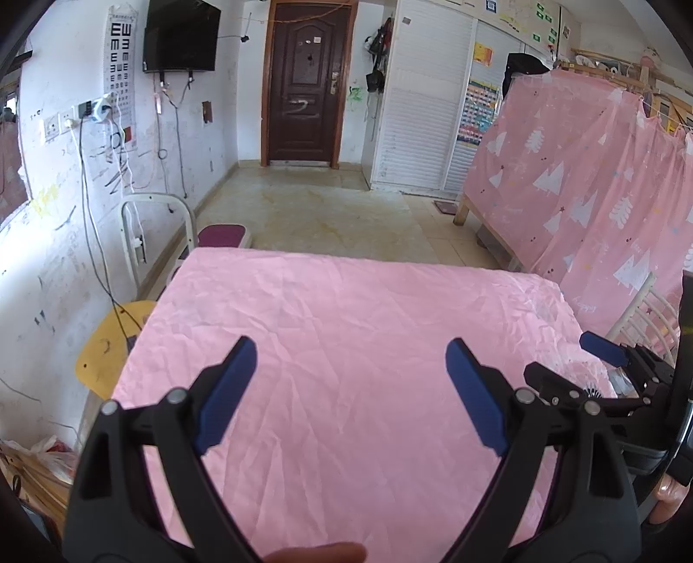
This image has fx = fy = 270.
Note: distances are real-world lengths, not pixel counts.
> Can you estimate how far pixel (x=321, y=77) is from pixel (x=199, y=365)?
~301.9 cm.
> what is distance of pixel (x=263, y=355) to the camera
~22.8 cm.
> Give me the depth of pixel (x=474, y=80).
~185.5 cm.
